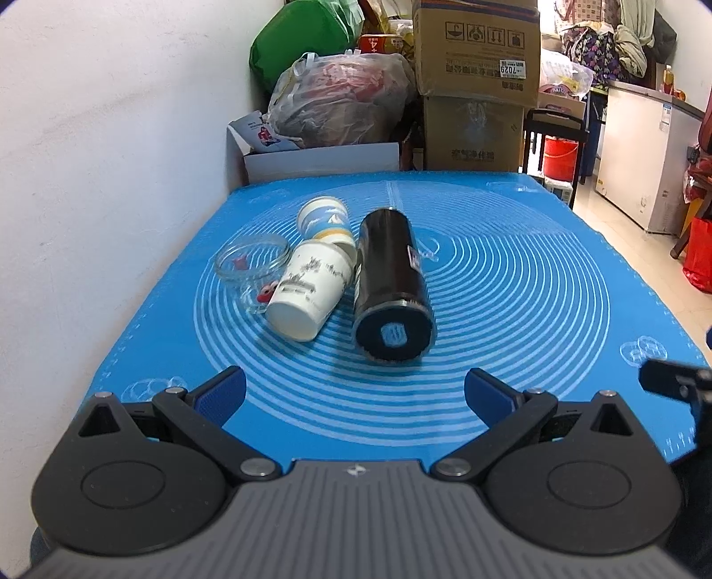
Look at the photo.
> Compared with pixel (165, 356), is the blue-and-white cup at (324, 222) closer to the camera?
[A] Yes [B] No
B
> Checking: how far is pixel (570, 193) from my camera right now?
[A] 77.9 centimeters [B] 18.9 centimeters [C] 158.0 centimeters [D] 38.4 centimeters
A
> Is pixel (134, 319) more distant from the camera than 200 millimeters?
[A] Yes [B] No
A
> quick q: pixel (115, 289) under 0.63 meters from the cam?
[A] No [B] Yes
B
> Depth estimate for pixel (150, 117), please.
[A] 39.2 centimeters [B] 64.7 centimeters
A
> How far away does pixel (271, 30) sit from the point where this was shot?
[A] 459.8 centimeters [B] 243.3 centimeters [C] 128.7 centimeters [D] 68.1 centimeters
D
